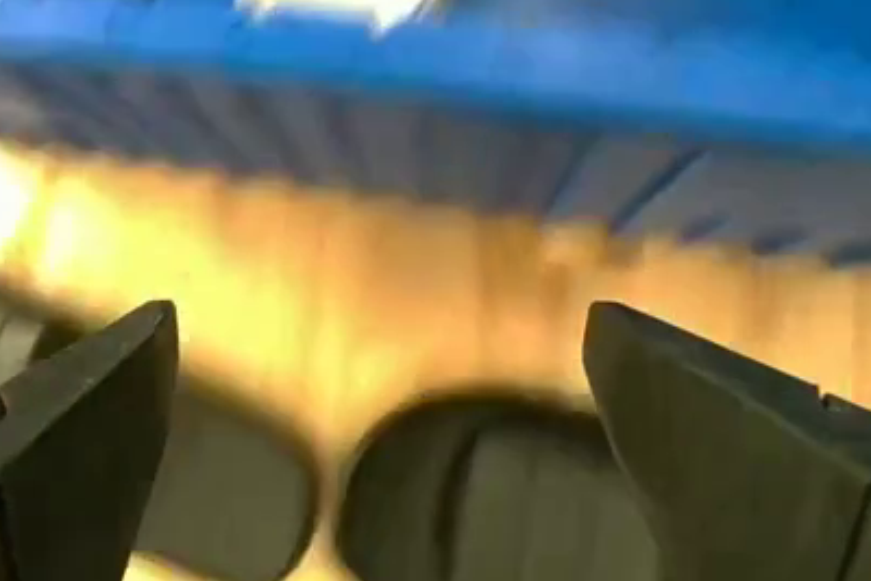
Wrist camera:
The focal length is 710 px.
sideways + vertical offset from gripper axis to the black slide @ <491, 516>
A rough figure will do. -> 5 centimeters right, then 16 centimeters down
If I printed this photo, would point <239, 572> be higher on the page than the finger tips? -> no
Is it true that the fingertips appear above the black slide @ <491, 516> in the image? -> yes
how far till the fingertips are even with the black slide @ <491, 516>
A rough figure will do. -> 14 centimeters
